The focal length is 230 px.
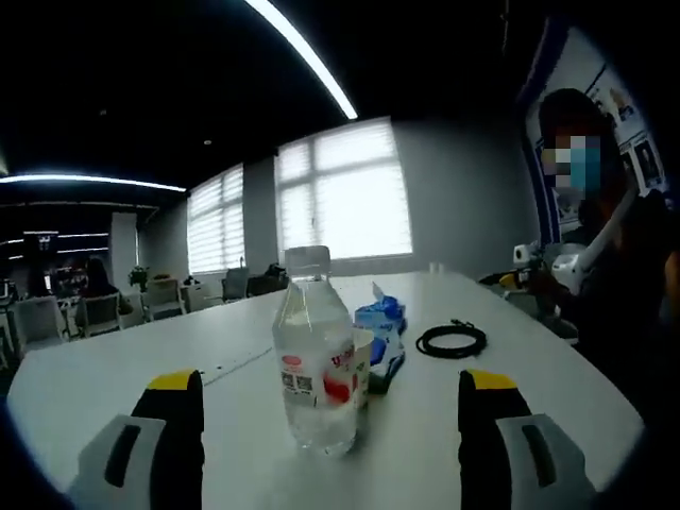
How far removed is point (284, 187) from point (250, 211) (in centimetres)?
68.8

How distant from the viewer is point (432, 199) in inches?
86.60

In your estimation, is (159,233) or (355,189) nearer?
(355,189)

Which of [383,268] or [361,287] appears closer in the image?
[361,287]

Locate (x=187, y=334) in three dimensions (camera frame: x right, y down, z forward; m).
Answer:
(-0.413, 0.179, 0.509)

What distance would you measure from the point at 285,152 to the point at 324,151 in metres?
0.670

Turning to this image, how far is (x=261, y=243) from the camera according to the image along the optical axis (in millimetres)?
3122

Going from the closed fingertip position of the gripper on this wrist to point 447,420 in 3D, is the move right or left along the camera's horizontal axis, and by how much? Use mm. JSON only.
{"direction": "right", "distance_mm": 112}

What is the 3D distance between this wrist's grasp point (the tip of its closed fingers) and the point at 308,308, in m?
0.031

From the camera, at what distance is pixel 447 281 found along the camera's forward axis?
1.150 metres

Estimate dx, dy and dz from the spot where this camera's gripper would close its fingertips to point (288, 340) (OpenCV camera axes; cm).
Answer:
(-2.5, -1.0, -0.1)

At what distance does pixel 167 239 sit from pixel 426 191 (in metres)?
5.483

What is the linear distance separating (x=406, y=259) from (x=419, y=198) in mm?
700

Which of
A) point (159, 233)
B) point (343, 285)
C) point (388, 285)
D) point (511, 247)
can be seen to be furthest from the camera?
point (159, 233)

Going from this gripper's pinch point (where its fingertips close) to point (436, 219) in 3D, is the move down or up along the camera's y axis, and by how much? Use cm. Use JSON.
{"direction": "up", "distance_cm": 59.1}

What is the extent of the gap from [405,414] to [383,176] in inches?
101.54

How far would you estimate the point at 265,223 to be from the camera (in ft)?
10.119

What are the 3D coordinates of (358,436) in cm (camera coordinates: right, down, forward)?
(2.1, 15.5, 16.8)

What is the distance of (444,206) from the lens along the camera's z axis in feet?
7.064

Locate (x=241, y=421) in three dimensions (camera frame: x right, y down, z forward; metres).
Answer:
(-0.103, 0.165, 0.189)

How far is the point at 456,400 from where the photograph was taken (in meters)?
0.192

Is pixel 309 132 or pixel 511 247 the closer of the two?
pixel 511 247

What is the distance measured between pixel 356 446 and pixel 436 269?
1.718 m

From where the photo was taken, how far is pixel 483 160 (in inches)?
74.89

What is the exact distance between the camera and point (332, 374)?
0.123 metres

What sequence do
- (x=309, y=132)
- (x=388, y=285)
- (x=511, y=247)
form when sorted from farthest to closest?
(x=309, y=132)
(x=511, y=247)
(x=388, y=285)

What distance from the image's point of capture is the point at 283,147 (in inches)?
116.80
